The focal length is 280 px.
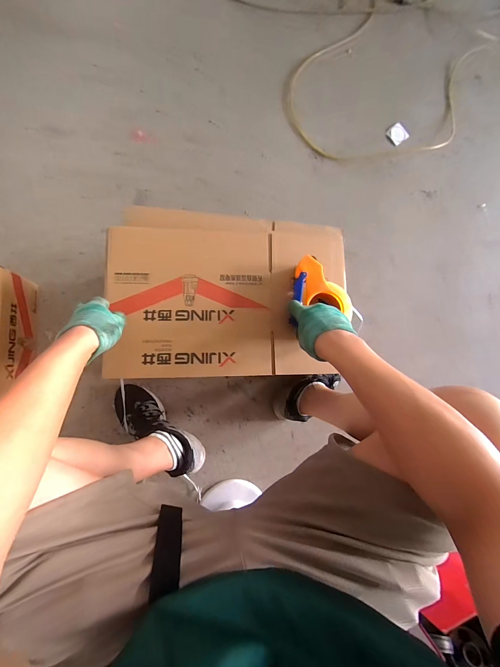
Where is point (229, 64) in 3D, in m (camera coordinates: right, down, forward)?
(-0.066, -0.884, 0.920)

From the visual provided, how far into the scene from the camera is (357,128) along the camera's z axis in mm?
931

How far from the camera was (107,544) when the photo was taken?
0.356 m

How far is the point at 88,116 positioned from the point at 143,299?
718mm

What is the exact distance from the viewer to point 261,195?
869 millimetres

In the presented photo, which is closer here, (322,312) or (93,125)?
(322,312)

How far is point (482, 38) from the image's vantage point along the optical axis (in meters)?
1.003

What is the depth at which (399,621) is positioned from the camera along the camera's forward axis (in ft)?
1.193

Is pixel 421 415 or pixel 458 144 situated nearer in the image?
pixel 421 415

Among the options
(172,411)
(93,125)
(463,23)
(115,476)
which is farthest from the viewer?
(463,23)

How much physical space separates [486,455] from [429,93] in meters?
1.221

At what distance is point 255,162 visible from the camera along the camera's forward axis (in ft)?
2.871

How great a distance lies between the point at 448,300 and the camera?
0.936 m

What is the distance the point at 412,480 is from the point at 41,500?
43.6 cm

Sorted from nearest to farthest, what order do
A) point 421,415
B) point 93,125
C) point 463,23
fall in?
point 421,415, point 93,125, point 463,23

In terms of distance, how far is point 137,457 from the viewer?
1.785 ft

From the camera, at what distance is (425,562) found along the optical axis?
14.29 inches

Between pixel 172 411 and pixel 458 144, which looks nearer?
pixel 172 411

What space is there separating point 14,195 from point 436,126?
1.324 metres

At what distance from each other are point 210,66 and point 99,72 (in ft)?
1.126

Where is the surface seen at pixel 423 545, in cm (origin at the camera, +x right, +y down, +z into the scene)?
(21.8, 26.6, 35.2)

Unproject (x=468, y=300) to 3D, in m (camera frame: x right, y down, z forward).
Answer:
(0.738, -0.112, 0.946)

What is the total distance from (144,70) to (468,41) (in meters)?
1.135
